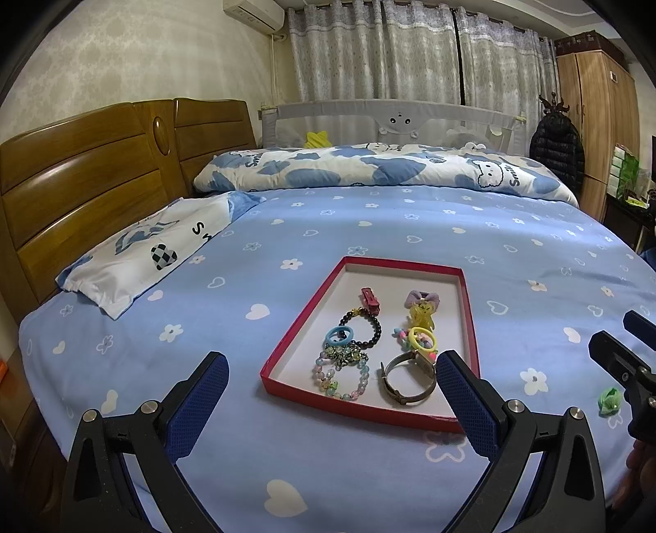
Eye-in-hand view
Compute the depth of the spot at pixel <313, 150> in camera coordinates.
Maybe 44.8 in.
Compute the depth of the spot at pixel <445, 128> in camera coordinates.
Maybe 53.3 in.
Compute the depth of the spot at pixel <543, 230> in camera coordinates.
Maybe 23.1 in.
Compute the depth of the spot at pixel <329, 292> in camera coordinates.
Maybe 15.7 in.
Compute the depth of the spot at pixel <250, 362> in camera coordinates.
Maybe 11.0 in.
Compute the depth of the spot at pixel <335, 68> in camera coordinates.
Maybe 67.9 in.
